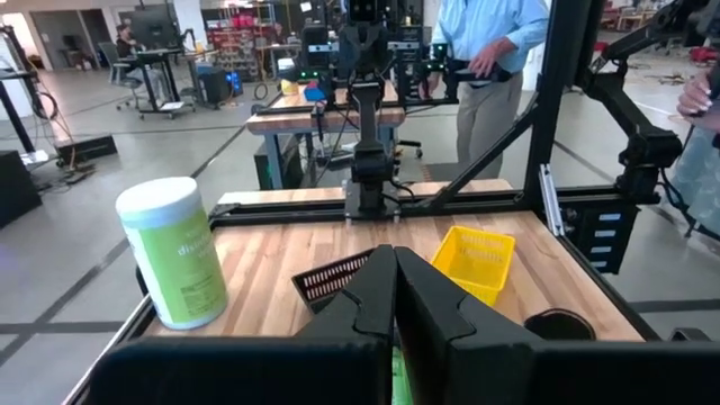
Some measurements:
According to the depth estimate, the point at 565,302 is 1.8ft from the camera.
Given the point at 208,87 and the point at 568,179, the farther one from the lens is the point at 208,87.
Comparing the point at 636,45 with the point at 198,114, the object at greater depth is the point at 198,114.
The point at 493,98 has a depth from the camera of 5.5ft.
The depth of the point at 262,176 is 8.0ft.
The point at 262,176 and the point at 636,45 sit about 6.9ft from each other.
